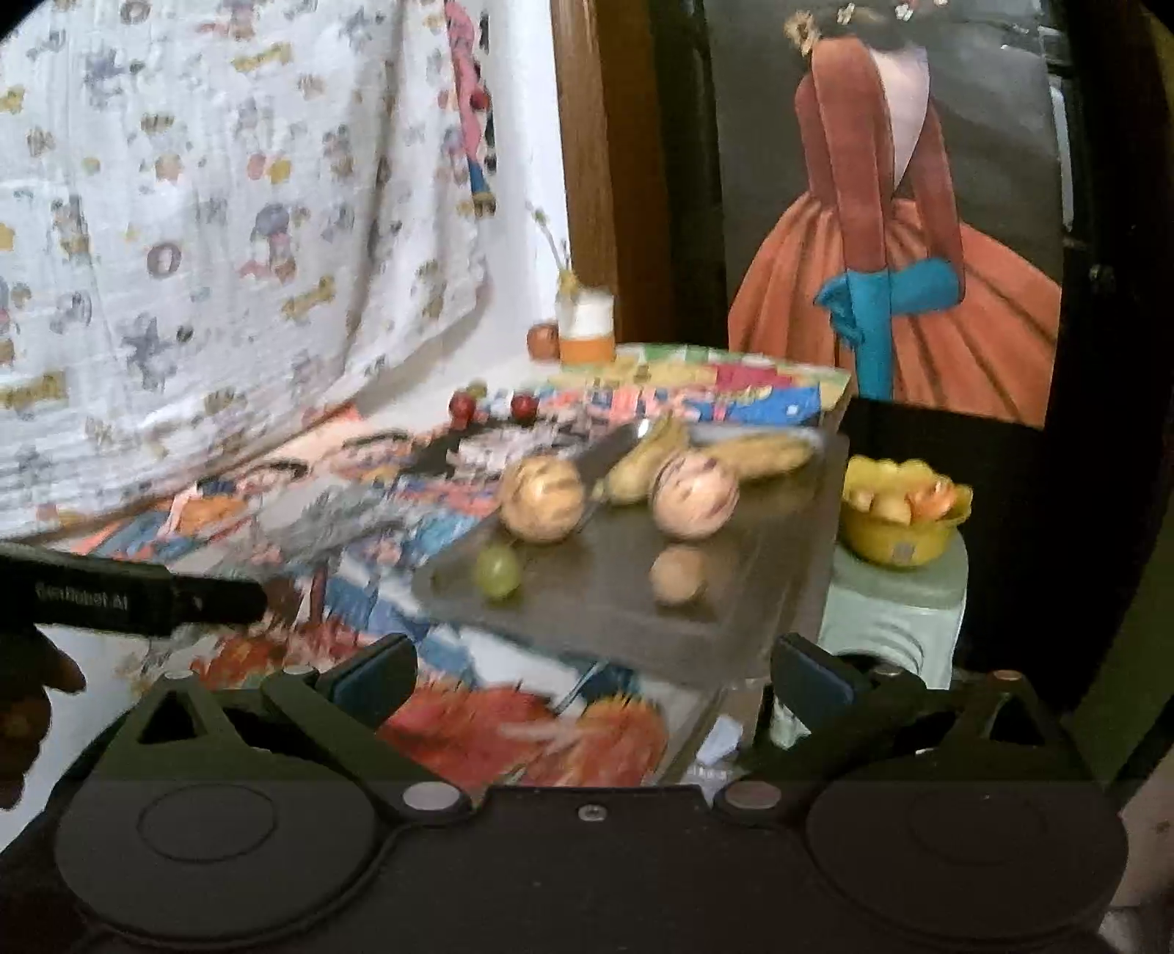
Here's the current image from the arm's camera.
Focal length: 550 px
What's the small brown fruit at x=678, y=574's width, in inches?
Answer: 1.0 in.
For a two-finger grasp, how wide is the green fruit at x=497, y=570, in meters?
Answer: 0.026 m.
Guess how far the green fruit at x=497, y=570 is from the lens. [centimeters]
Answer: 27.2 cm.
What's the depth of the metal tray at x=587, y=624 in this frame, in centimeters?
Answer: 25.2 cm.
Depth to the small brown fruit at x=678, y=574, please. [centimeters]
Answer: 24.8 cm.
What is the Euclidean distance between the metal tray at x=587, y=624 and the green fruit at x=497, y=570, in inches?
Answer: 2.1 in.
